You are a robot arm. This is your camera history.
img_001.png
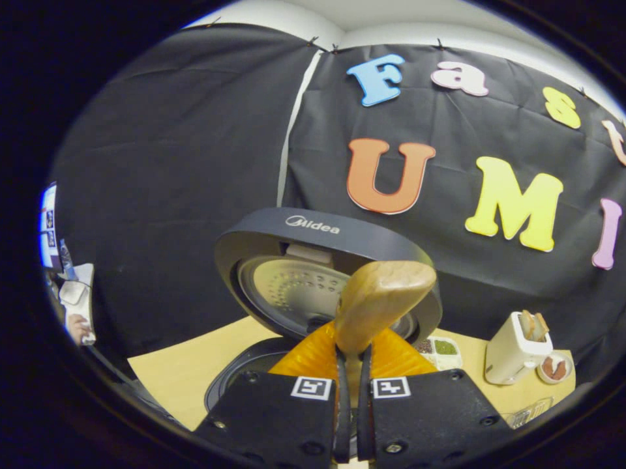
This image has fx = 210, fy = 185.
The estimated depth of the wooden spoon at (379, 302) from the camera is 2.8 inches.
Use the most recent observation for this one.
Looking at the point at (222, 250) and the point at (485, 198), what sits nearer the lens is the point at (222, 250).
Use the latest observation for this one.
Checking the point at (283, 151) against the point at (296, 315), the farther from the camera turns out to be the point at (283, 151).
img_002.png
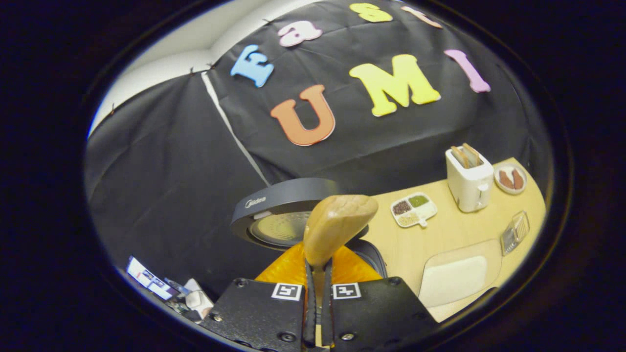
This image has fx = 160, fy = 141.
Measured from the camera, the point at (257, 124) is 33.0 inches away.
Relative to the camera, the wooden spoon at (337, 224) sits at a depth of 3.0 inches.
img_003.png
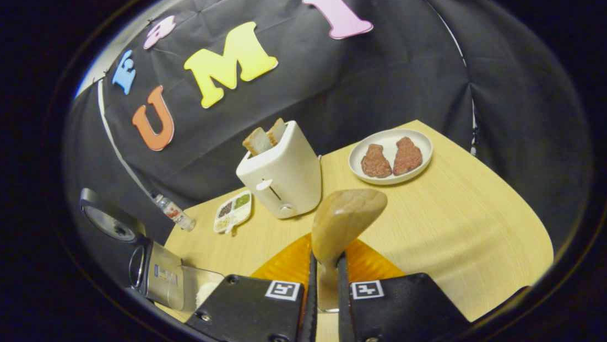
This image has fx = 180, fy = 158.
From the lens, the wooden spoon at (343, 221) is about 3.1 inches away.
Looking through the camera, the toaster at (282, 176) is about 12.8 inches away.
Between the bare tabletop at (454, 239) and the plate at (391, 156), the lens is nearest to the bare tabletop.
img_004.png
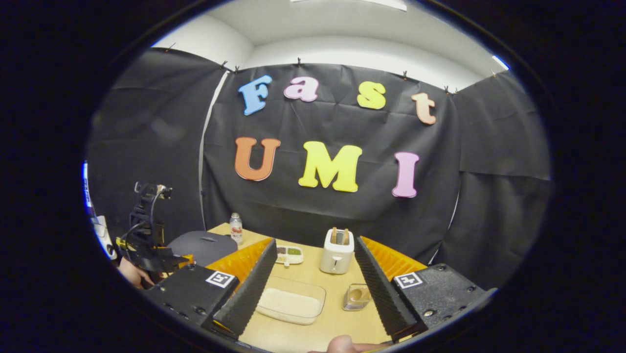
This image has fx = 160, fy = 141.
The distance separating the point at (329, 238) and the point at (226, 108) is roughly 48.7 inches.
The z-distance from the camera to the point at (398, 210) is 34.5 inches.
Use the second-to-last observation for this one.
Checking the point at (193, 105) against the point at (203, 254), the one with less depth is the point at (203, 254).
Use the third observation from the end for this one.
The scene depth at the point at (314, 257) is 3.7 inches.
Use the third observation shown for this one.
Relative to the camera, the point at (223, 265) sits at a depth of 13.9 inches.
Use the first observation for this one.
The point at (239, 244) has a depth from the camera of 6.0 inches.
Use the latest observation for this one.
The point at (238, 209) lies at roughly 38.5 inches from the camera.
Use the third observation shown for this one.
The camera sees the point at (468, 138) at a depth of 22.7 inches.
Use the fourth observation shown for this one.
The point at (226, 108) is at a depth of 37.9 inches.
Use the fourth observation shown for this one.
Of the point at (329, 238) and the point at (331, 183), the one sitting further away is the point at (331, 183).
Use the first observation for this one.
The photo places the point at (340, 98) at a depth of 30.8 inches.
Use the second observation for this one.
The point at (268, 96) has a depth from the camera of 28.8 inches.
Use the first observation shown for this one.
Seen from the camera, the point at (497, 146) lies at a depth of 18.1 inches.
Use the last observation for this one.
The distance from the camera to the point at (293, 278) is 20.6 inches.
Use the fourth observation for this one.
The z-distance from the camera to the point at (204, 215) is 38.8 inches.
